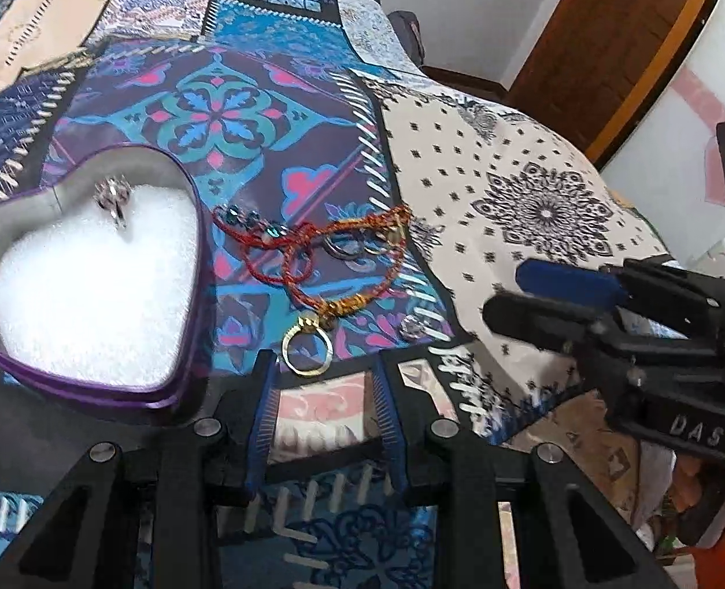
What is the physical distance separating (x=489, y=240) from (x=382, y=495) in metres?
0.152

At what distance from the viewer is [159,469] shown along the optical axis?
0.061 m

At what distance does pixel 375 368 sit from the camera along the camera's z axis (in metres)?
0.116

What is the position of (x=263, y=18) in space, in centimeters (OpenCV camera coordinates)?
(-14.2, -42.3, 40.9)

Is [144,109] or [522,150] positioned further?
[522,150]

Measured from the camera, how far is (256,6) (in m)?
0.407

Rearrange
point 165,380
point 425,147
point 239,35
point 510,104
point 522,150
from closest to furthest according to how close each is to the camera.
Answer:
point 165,380 < point 425,147 < point 522,150 < point 239,35 < point 510,104

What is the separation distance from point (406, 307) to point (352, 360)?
0.039 metres

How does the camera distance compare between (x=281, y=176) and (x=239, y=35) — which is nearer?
(x=281, y=176)

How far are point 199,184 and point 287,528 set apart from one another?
14.8cm

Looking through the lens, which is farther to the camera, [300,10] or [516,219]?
[300,10]

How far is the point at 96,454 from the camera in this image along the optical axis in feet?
0.190

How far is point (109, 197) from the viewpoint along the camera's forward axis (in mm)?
105

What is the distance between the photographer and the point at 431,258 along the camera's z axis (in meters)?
0.194

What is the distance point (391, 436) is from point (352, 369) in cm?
5.5

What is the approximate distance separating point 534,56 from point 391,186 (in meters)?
2.148

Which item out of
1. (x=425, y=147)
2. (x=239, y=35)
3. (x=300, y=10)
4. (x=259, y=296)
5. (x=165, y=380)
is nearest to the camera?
(x=165, y=380)

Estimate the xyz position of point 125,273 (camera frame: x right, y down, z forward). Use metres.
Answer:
(-0.074, -0.006, 0.093)

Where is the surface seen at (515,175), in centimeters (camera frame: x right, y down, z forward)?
(12.2, -9.1, 25.0)

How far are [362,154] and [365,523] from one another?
18.6 centimetres

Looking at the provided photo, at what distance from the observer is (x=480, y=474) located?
6.6cm

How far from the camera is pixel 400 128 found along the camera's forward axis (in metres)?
0.221

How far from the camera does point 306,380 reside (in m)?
0.129
